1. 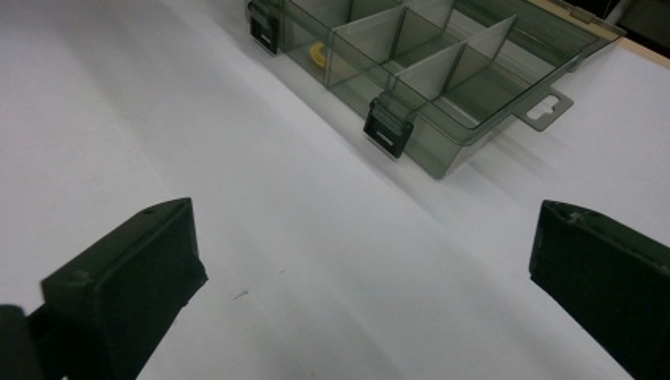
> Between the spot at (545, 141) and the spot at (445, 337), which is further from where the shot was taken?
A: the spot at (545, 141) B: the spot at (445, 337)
A
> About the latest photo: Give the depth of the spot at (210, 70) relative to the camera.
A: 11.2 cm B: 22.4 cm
B
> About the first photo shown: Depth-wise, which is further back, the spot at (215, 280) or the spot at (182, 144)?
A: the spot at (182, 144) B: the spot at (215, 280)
A
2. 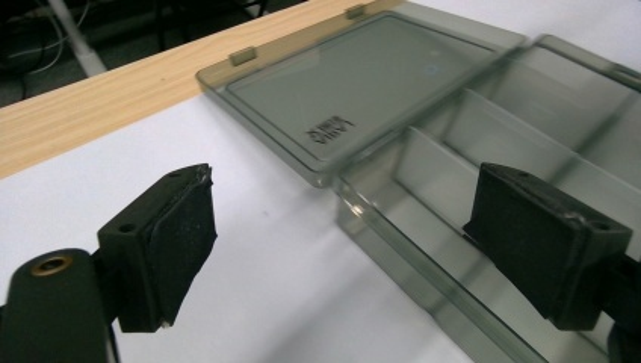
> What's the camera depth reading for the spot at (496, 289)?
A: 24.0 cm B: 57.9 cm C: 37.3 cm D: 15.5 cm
D
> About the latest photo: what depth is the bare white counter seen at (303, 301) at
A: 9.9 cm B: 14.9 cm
B
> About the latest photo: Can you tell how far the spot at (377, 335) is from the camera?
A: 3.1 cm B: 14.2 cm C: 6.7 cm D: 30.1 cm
B
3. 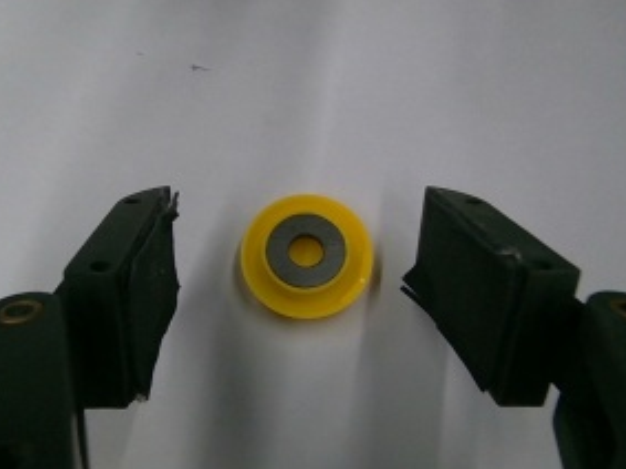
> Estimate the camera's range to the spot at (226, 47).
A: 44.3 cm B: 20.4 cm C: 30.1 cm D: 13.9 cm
D
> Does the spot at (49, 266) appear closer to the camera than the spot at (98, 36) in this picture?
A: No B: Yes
B
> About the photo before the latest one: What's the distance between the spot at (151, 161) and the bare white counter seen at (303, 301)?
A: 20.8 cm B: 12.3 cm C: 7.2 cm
B
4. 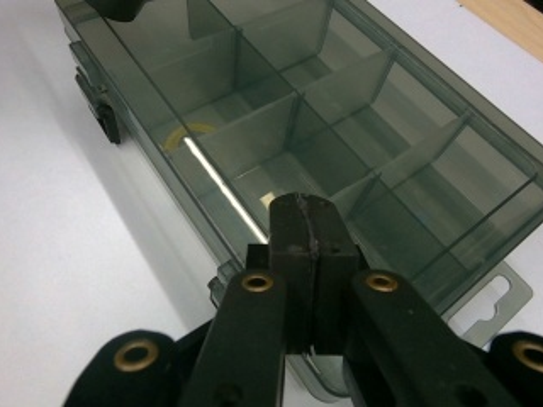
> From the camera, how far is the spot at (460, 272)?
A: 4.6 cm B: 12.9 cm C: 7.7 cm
B
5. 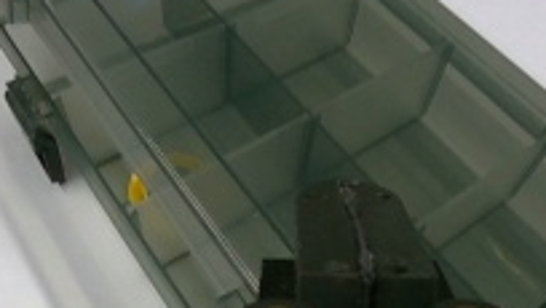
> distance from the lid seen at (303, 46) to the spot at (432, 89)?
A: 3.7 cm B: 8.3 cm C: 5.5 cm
C
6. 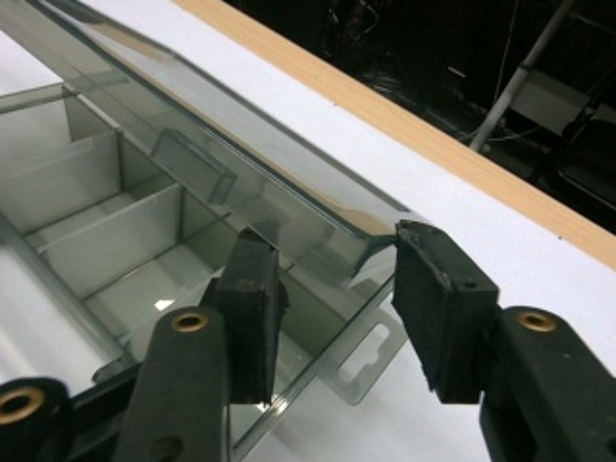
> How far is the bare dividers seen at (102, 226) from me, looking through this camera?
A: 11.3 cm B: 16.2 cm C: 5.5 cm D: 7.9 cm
B
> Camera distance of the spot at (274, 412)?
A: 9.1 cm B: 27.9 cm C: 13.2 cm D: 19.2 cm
C
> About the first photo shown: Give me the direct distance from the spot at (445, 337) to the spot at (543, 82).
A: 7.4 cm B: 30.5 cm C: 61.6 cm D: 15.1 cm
D
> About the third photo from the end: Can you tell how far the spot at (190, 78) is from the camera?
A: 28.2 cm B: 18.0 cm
B
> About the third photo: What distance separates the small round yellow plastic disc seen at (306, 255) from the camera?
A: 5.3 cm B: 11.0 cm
B
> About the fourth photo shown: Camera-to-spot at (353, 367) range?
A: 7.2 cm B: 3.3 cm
A
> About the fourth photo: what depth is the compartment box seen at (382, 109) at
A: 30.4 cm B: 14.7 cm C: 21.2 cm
C
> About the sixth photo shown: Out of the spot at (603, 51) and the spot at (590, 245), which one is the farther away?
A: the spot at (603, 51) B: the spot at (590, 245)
A
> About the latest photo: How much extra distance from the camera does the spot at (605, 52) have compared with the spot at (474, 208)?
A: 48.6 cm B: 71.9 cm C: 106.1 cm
C
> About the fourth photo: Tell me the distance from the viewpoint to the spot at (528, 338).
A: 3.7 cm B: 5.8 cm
B
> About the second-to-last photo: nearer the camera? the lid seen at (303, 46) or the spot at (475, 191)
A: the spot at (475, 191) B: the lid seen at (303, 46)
A
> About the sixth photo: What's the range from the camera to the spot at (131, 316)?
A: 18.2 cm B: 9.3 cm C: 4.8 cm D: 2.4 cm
A
